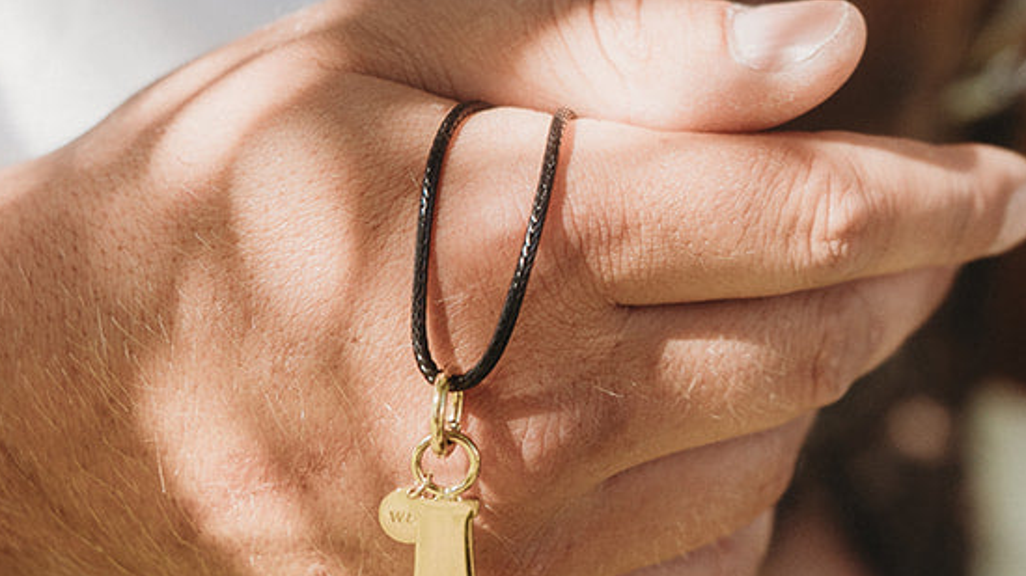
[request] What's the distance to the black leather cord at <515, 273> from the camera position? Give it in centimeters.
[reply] 37.1 centimeters or so.
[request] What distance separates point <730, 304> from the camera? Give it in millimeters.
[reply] Estimated at 394 millimeters.
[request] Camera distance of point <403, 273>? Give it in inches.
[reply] That's 14.8 inches.
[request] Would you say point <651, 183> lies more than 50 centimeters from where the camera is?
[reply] no
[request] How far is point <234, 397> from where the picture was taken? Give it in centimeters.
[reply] Estimated at 38.2 centimeters.
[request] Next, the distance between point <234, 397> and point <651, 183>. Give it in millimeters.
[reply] Looks like 79 millimeters.
